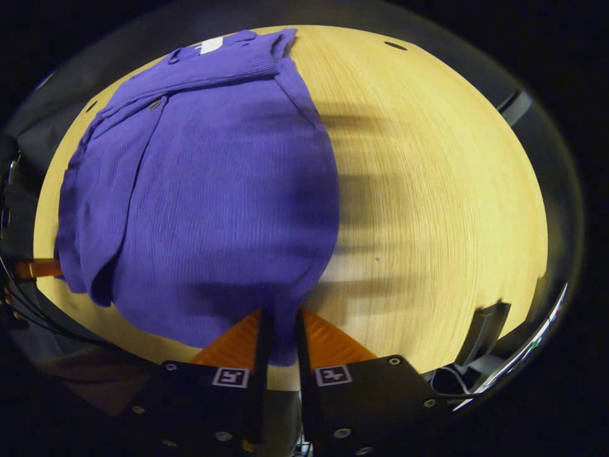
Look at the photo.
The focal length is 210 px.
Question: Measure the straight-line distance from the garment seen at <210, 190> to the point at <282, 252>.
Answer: 76 millimetres.

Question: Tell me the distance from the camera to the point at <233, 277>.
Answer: 130 millimetres.

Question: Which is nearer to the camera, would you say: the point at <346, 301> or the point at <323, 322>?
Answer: The point at <323, 322>.

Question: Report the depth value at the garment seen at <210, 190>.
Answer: 139 millimetres.

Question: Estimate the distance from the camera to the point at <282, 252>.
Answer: 134 millimetres.

